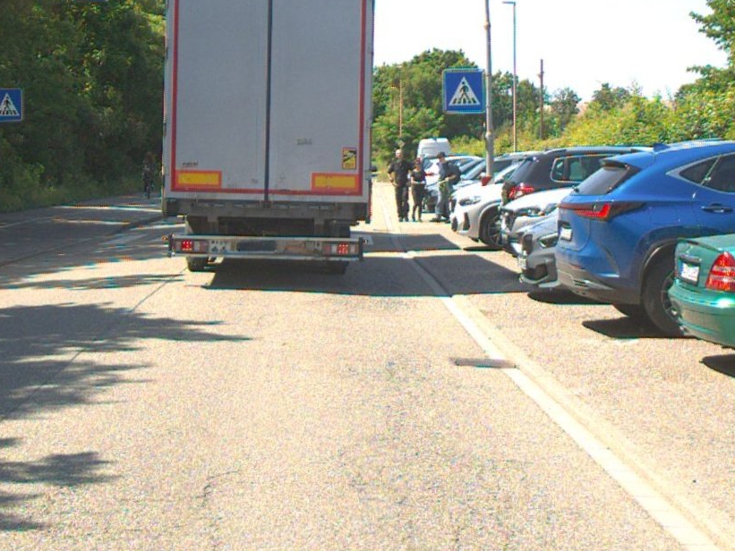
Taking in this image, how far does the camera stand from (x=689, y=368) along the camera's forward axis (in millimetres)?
11150

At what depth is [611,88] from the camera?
4990 cm

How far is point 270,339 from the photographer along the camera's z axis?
12.6 meters

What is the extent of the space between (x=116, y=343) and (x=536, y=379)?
3.54 metres

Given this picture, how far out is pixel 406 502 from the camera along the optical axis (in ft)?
22.0

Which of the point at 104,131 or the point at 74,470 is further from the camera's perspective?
the point at 104,131

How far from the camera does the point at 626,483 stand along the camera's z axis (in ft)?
24.0

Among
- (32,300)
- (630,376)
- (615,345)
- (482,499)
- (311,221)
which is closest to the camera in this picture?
(482,499)

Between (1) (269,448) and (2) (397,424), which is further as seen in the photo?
(2) (397,424)

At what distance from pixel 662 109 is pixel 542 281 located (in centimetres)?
2438

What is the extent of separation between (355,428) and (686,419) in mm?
2035

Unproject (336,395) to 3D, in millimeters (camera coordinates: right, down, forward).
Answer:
(-212, 763, 9712)

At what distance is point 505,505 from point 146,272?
45.2 feet

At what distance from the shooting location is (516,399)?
9.96 metres

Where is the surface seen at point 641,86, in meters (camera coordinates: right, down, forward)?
(8.47, -5.58, 45.05)

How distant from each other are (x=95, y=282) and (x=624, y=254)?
323 inches

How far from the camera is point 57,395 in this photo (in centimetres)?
931

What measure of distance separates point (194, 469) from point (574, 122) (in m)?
49.0

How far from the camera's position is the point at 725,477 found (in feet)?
24.0

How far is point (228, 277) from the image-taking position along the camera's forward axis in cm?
1900

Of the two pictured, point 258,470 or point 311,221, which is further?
point 311,221

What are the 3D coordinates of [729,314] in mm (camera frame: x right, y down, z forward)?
(2545, 254, 10426)

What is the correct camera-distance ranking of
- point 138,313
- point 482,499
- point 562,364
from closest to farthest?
point 482,499 < point 562,364 < point 138,313
